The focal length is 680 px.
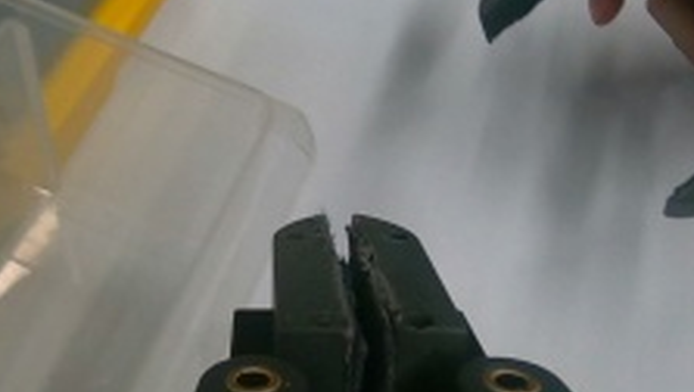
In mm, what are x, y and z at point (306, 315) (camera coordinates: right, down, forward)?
(-5, 14, 80)

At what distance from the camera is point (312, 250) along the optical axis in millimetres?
97

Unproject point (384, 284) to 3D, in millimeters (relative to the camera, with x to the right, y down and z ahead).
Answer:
(5, 12, 88)

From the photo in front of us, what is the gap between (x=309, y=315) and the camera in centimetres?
8.0

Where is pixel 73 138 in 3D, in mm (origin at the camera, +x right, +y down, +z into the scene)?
(-84, -18, 199)

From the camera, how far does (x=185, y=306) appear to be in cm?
12.4

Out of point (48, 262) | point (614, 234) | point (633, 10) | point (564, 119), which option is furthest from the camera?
point (633, 10)

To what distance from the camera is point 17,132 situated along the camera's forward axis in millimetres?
183

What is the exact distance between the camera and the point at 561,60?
346 millimetres

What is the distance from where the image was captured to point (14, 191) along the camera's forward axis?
8.11 inches

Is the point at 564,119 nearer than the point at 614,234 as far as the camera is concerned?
No

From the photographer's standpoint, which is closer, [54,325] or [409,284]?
[409,284]

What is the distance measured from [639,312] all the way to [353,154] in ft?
0.422

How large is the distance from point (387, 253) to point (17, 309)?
6.75 inches

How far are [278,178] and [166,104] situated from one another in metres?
0.039

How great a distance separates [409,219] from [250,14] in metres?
0.128

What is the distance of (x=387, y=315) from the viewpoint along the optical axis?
0.081 m

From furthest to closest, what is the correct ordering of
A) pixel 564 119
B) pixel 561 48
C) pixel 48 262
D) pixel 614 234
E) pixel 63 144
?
1. pixel 561 48
2. pixel 564 119
3. pixel 614 234
4. pixel 48 262
5. pixel 63 144

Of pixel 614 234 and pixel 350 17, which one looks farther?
pixel 350 17

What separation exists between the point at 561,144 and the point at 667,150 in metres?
0.052

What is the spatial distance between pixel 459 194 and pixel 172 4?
159 mm

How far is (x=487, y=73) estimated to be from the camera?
1.084 feet

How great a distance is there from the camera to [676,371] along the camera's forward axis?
26.1cm
